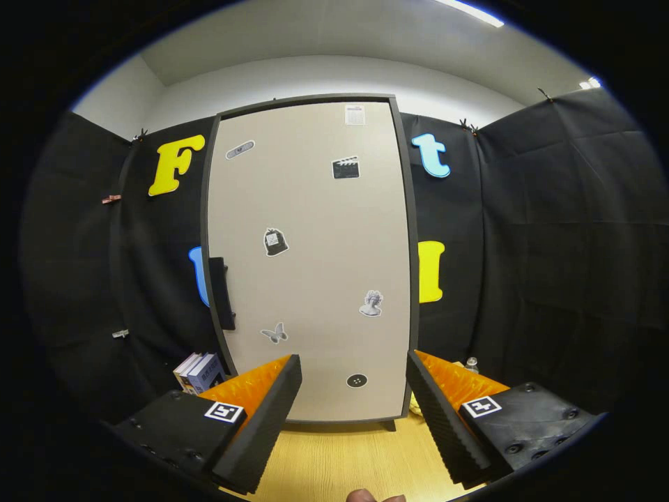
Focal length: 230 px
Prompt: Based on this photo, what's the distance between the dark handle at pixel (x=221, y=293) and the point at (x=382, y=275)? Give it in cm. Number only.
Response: 26.5

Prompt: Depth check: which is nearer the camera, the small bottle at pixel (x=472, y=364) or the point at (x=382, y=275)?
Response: point at (x=382, y=275)

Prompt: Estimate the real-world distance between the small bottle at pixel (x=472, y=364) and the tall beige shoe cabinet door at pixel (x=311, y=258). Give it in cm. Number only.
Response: 52.6

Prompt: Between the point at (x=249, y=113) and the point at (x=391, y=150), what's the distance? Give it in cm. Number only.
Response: 28.3

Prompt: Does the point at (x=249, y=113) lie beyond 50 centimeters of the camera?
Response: No.

